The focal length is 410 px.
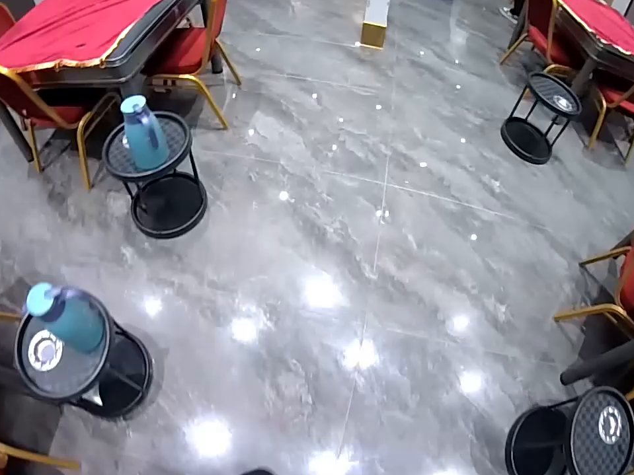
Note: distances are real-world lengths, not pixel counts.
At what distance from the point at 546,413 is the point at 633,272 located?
2.292ft

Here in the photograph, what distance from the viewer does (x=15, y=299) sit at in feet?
4.795

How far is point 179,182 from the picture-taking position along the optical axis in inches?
72.82

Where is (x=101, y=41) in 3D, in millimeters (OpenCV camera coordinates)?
(-787, -783, 1276)

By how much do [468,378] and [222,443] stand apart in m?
0.984

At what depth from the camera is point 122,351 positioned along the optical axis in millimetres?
1374

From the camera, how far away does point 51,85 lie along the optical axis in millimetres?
1400

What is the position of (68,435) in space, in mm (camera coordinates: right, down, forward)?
(-913, 725, 1174)

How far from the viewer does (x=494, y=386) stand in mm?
1481

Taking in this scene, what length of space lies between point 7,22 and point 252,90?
1.452m

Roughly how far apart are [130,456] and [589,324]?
2.057 meters

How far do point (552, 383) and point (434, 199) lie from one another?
1.017 m

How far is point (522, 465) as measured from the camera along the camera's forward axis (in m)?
1.289

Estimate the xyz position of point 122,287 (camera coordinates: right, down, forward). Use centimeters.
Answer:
(-80.3, 19.8, 154.3)

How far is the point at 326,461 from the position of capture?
128.4 centimetres

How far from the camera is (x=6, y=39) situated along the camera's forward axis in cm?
135.9

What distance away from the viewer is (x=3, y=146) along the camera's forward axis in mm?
1843

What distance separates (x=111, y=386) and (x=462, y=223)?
1662mm
